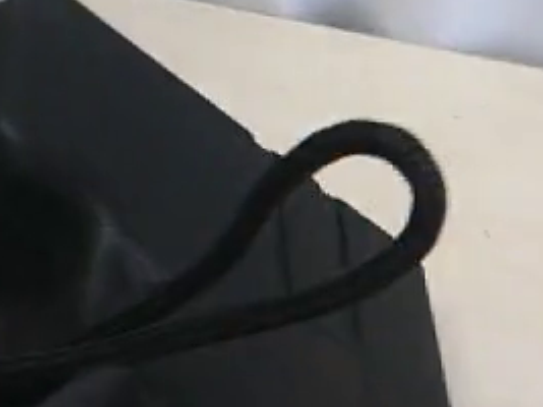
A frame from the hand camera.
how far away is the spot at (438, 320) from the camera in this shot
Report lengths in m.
0.470 m
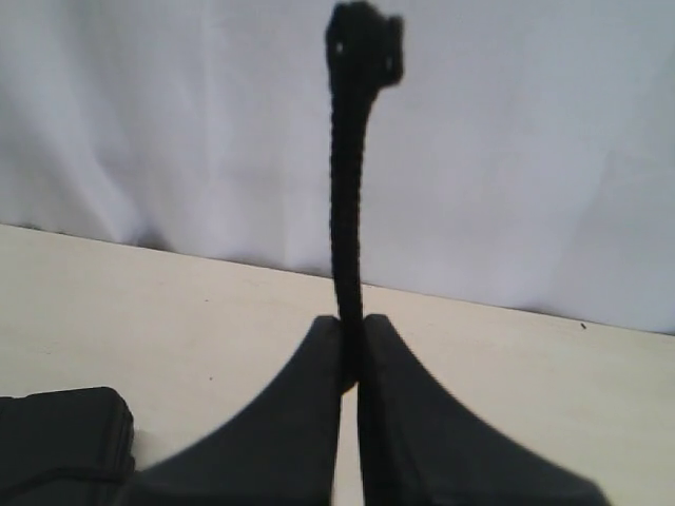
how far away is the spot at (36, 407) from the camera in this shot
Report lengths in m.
0.361 m
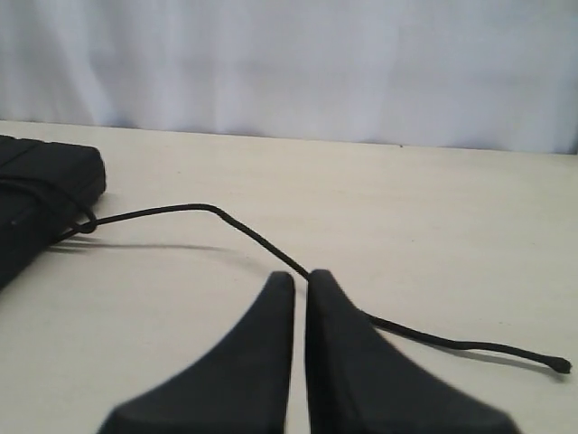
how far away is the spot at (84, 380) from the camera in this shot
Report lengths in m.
0.326 m
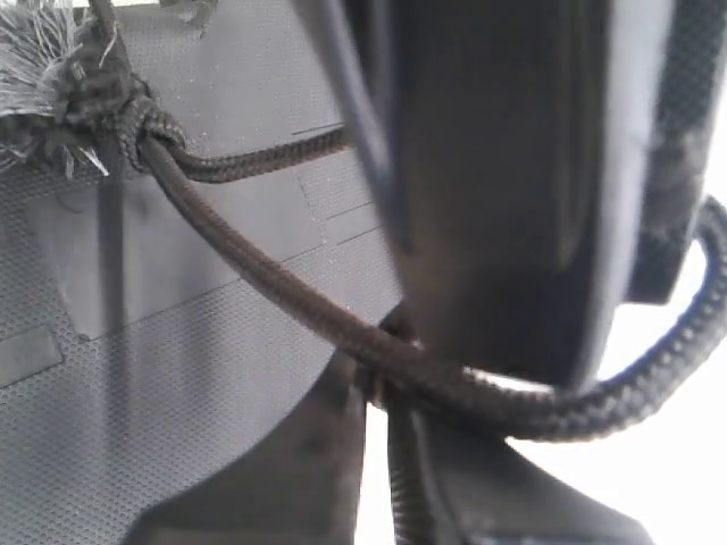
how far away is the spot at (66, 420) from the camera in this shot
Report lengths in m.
0.168 m
